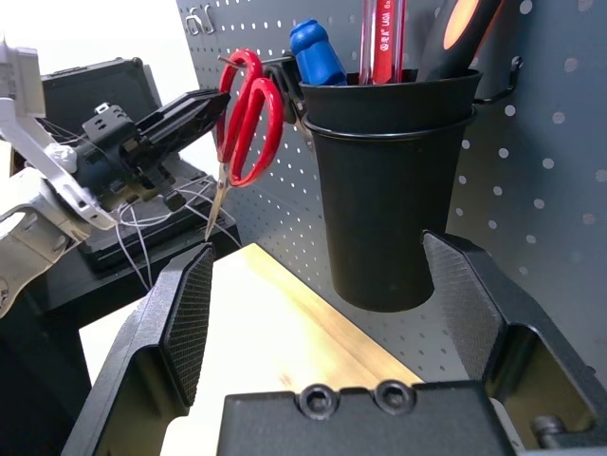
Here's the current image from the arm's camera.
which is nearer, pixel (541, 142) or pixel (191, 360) pixel (191, 360)
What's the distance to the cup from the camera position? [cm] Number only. 16.1
